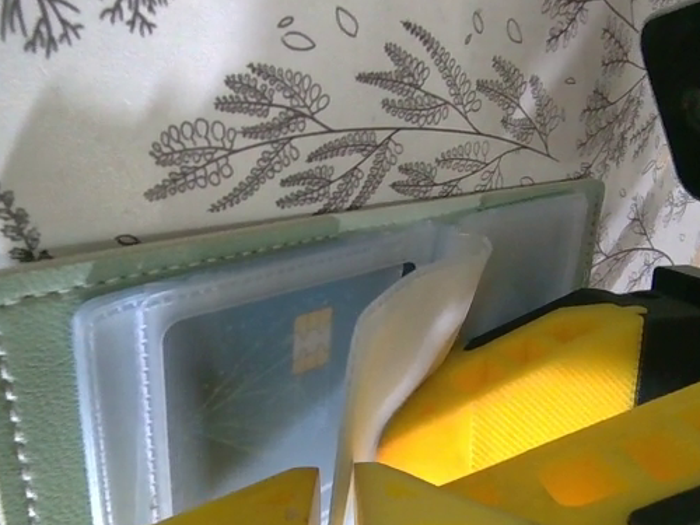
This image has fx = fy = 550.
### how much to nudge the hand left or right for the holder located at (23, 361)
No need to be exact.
left 4 centimeters

